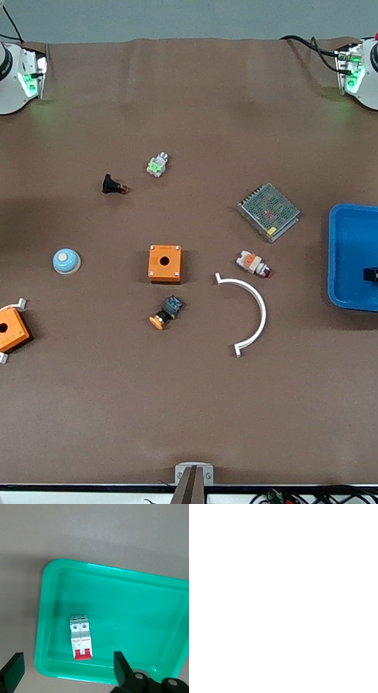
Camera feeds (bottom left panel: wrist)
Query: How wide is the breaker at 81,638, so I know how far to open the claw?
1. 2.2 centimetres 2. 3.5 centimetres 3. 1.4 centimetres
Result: 2
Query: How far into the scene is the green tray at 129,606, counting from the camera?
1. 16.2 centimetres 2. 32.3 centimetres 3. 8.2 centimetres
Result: 2
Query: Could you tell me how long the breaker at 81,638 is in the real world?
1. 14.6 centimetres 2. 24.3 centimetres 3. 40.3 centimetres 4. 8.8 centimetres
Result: 4
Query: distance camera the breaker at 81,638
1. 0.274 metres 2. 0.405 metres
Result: 1
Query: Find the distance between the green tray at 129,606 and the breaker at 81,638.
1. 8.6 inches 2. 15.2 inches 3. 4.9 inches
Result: 3
